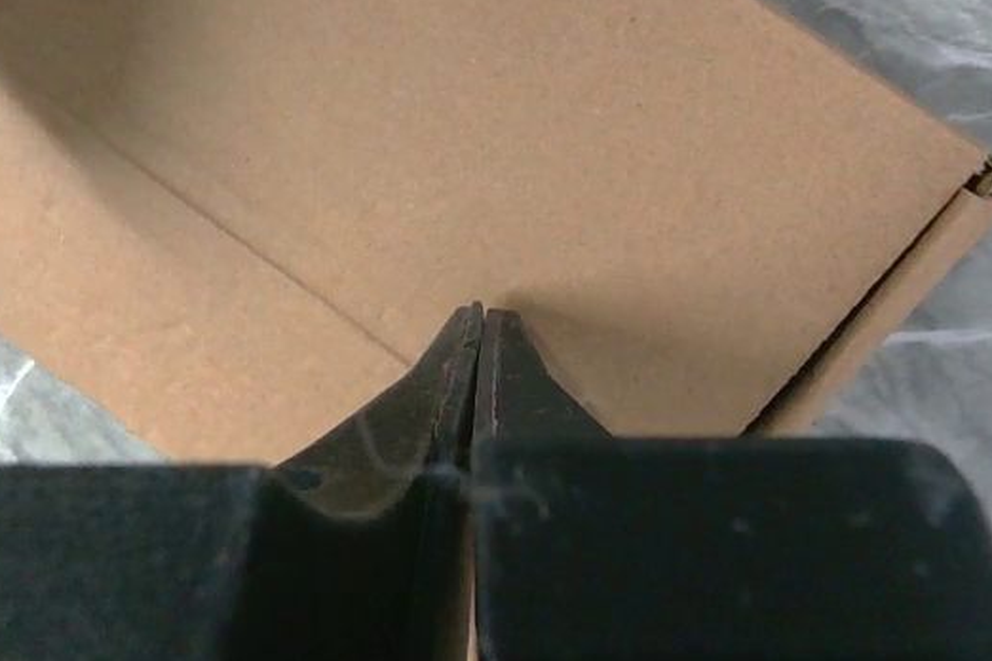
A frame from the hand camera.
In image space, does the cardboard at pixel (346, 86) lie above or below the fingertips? Above.
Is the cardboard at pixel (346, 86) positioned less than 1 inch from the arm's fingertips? No.
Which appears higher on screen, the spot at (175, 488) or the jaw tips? The jaw tips.
